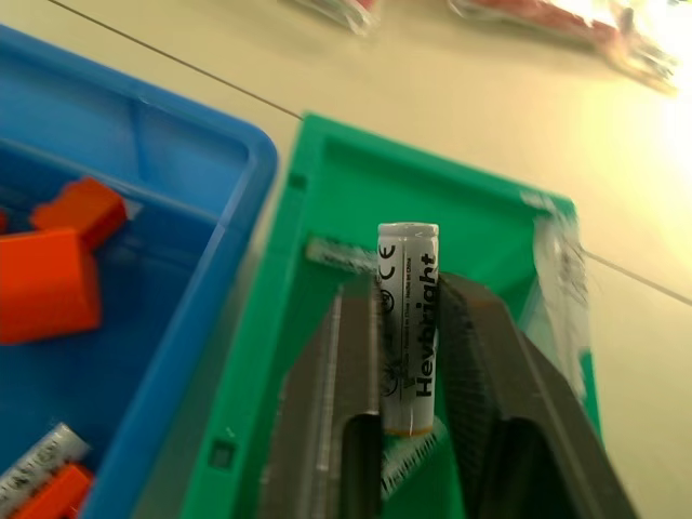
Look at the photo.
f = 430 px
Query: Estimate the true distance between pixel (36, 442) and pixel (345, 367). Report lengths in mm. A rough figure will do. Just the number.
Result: 149
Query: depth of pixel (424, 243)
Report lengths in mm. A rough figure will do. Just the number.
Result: 91
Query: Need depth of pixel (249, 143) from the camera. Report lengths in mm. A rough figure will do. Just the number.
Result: 158
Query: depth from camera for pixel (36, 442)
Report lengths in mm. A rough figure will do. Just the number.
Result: 150
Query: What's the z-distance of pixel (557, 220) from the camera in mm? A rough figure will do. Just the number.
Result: 166
